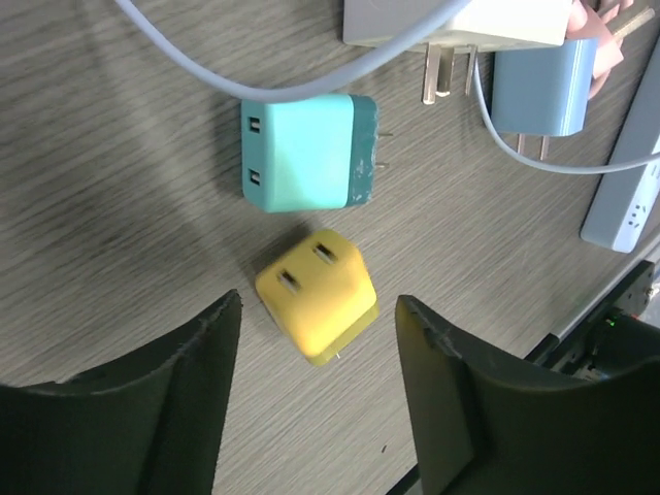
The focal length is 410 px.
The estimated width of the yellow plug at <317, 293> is 4.2 cm.
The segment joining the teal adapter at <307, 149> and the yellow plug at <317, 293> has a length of 5.4 cm.
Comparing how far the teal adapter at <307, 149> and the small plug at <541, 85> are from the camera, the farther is the small plug.
